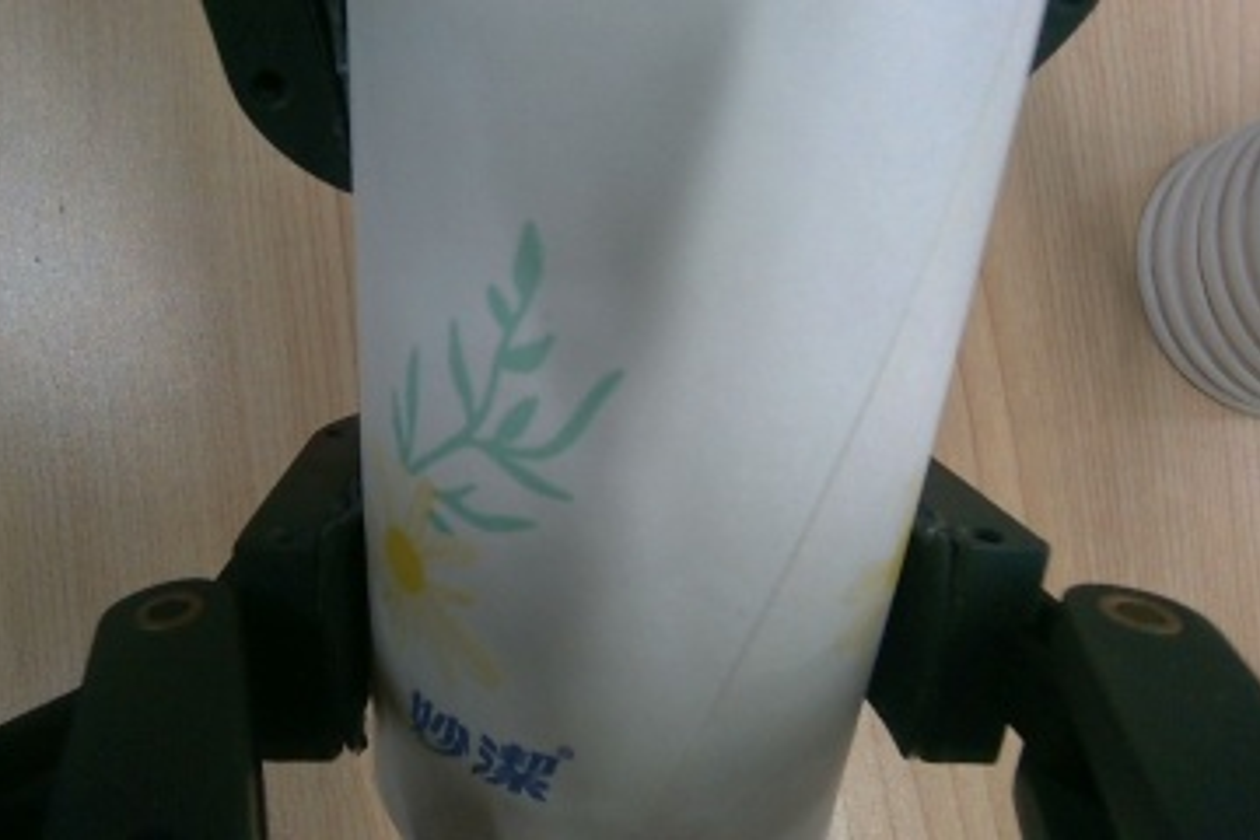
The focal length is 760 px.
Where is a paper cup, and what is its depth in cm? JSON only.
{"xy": [673, 183], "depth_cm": 4.7}
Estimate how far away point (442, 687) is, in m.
0.06
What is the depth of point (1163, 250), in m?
0.18
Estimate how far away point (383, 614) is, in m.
0.07
